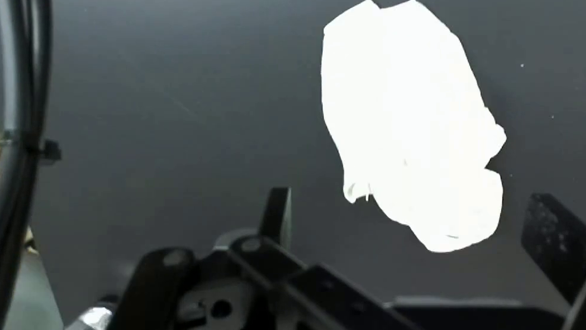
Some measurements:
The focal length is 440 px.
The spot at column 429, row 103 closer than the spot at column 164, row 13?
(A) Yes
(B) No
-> (A) Yes
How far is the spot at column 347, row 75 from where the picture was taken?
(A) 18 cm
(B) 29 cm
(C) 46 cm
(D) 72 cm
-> (C) 46 cm
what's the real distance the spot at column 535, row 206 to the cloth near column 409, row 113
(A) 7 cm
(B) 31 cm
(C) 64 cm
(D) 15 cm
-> (B) 31 cm
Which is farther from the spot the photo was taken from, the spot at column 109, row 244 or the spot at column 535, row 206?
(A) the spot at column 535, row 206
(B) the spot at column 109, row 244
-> (B) the spot at column 109, row 244
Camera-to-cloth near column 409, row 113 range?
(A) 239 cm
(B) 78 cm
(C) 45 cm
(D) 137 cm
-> (C) 45 cm
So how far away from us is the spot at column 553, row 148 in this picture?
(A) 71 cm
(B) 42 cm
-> (B) 42 cm
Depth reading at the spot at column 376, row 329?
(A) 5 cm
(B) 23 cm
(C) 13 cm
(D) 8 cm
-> (D) 8 cm
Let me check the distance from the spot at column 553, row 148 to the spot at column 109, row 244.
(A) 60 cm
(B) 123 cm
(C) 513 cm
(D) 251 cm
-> (A) 60 cm
